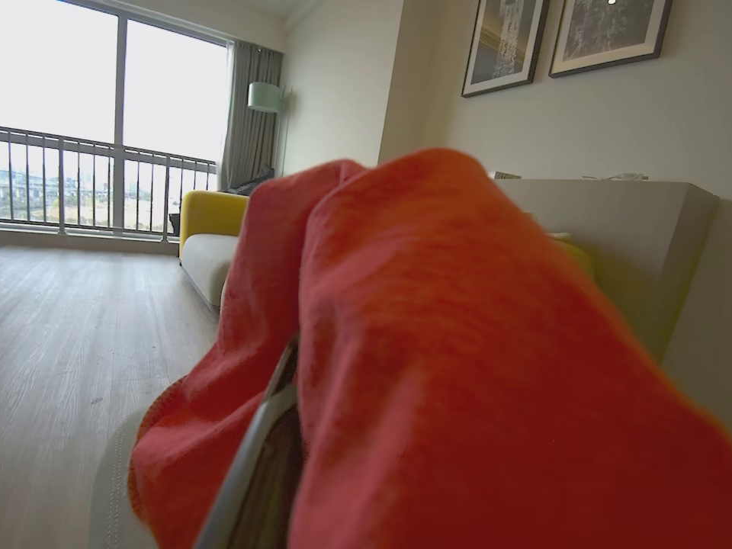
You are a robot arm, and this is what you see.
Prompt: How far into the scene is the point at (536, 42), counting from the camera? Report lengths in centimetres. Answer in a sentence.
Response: The distance between the lens and the point at (536, 42) is 175.0 centimetres.

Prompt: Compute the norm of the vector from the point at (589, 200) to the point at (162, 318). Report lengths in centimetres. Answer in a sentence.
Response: A straight line from the point at (589, 200) to the point at (162, 318) would be 175.1 centimetres long.

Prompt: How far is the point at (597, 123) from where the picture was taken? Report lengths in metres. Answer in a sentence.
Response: Measured from the camera, the point at (597, 123) is 1.559 metres away.

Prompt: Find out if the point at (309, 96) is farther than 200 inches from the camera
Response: no

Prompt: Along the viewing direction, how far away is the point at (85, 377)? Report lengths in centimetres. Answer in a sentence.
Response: In this image, the depth of the point at (85, 377) is roughly 113.7 centimetres.

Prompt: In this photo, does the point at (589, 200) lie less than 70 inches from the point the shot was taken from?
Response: yes

